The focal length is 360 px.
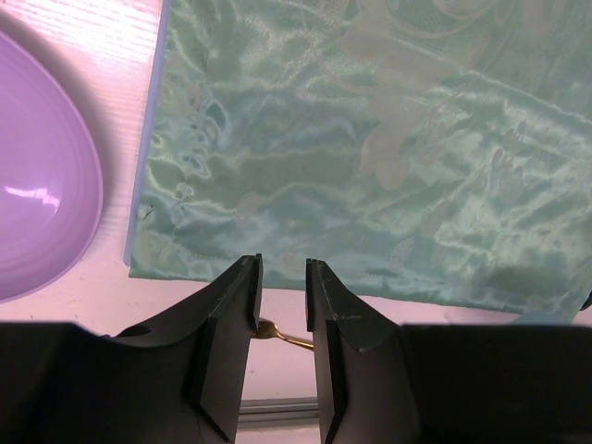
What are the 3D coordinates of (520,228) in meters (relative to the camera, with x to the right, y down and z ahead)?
(0.240, 0.003, 0.386)

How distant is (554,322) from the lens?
1.553 ft

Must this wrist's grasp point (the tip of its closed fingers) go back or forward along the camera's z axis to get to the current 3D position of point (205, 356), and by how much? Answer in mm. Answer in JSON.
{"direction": "back", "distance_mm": 71}

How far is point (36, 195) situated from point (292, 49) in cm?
20.4

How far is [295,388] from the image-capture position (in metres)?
0.418

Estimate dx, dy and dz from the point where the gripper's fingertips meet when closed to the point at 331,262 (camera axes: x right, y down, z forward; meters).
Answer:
(0.039, 0.018, 0.189)

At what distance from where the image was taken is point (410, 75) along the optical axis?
27.9 cm

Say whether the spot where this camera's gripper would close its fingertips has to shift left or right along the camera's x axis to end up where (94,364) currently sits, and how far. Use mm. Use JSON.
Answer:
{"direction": "left", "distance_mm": 18}

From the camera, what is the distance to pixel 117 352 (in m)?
0.043

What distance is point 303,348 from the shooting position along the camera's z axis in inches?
15.37

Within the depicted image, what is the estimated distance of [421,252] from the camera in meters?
0.359

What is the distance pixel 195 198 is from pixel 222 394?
0.673 ft

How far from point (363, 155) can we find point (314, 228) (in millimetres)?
74

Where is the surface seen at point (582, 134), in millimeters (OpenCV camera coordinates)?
(278, -88, 349)

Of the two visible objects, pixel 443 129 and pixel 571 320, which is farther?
pixel 571 320

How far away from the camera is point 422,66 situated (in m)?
0.278

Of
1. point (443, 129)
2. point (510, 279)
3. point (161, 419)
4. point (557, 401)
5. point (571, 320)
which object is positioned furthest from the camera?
point (571, 320)

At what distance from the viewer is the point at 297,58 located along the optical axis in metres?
0.253

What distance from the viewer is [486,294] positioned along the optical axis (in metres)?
0.419

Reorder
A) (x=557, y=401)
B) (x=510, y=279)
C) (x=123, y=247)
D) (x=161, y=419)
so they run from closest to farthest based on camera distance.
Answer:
(x=557, y=401) < (x=161, y=419) < (x=123, y=247) < (x=510, y=279)

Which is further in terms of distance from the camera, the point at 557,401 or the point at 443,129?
the point at 443,129

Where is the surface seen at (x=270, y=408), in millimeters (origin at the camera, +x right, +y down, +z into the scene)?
(-30, 214, 422)

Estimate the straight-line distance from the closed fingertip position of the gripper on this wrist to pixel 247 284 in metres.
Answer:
0.022

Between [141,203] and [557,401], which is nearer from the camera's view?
[557,401]

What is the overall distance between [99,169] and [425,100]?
0.810 feet

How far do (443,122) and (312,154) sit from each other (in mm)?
117

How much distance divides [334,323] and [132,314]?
284 mm
